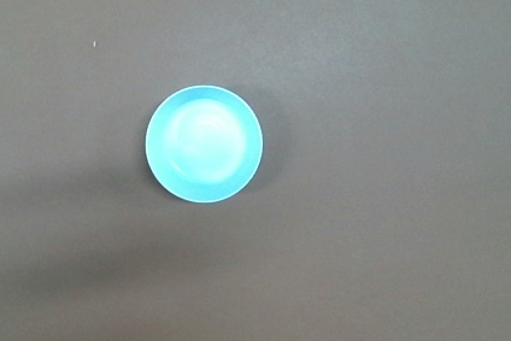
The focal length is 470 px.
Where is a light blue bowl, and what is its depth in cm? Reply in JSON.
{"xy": [204, 131], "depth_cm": 51.5}
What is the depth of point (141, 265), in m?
0.55
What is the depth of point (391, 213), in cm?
53.1
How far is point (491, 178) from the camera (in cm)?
52.1
